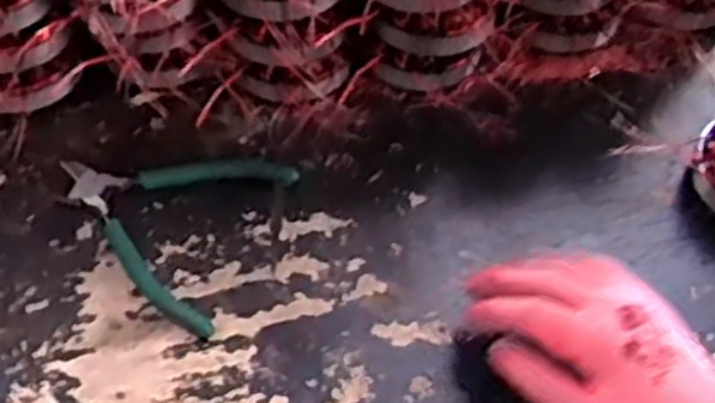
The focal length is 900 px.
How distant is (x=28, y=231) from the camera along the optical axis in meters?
0.556

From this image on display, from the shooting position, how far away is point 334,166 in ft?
1.931

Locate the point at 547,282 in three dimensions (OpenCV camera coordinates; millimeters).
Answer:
(101, 43, 476)

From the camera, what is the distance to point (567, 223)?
0.563m

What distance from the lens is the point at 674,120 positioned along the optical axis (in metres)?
0.644

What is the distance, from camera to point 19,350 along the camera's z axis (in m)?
0.505

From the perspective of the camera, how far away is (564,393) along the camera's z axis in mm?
457

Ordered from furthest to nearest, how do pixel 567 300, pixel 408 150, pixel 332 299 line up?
pixel 408 150 > pixel 332 299 > pixel 567 300

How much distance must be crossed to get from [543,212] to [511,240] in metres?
0.029

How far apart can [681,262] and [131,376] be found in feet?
1.110

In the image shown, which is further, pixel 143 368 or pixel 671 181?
pixel 671 181

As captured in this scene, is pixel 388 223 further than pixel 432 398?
Yes

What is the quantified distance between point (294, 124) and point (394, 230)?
98 mm

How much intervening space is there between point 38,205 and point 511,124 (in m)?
0.304

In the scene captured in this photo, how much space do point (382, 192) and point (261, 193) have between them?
7.8cm

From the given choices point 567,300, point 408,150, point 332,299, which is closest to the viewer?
point 567,300

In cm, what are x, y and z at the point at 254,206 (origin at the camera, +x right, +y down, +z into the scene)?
(-6.4, 0.4, 56.8)

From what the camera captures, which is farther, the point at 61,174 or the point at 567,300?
the point at 61,174

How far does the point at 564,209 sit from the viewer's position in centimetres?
57.0

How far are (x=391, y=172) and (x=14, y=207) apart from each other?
9.37 inches

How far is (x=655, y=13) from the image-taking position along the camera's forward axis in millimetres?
609

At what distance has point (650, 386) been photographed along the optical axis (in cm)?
43.9

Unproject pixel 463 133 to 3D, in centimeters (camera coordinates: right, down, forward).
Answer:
(7.0, -4.5, 59.8)
